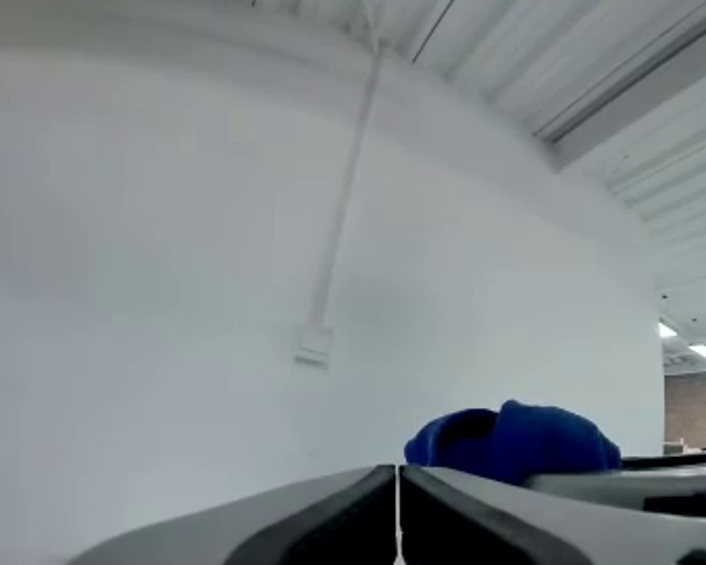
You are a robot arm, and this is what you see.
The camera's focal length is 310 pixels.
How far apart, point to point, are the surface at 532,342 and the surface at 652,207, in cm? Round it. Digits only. 127
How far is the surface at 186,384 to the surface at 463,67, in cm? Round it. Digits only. 140
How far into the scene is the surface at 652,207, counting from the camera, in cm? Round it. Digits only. 126
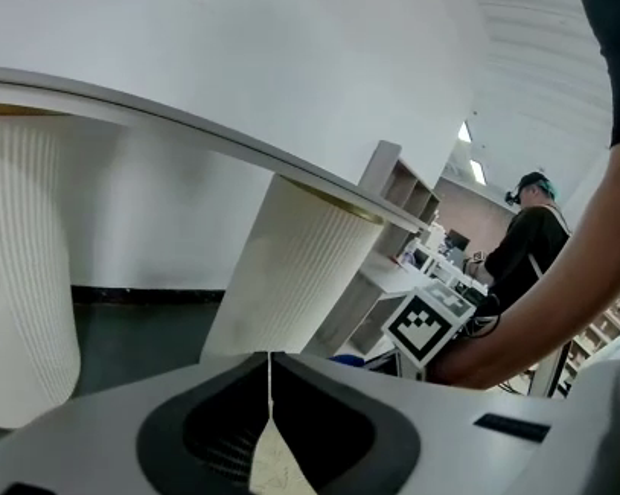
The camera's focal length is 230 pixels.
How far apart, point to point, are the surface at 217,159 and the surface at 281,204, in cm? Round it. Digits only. 34
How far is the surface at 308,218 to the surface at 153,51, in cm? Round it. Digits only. 57
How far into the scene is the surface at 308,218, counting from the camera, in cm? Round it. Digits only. 45
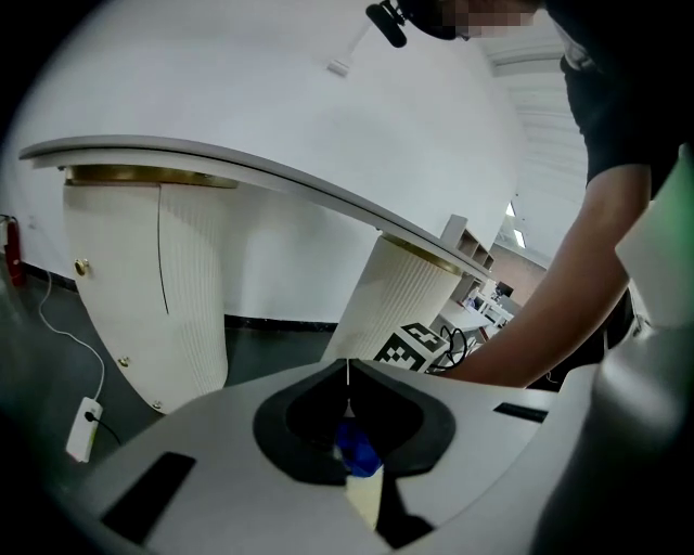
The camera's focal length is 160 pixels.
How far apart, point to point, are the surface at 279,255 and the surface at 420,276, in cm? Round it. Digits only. 57
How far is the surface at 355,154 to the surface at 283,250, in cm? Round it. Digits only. 51
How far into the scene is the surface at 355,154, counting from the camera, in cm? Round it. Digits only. 57
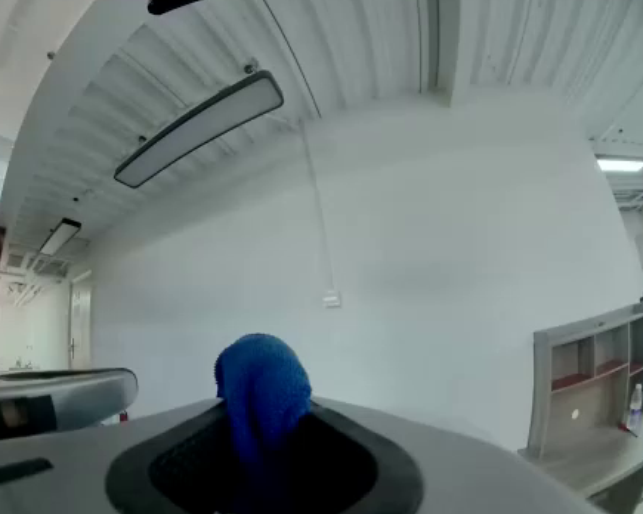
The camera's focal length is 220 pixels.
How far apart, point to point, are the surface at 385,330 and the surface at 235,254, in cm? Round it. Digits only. 96
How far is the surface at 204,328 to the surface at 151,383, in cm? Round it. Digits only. 79
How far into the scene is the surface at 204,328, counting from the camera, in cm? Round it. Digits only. 126
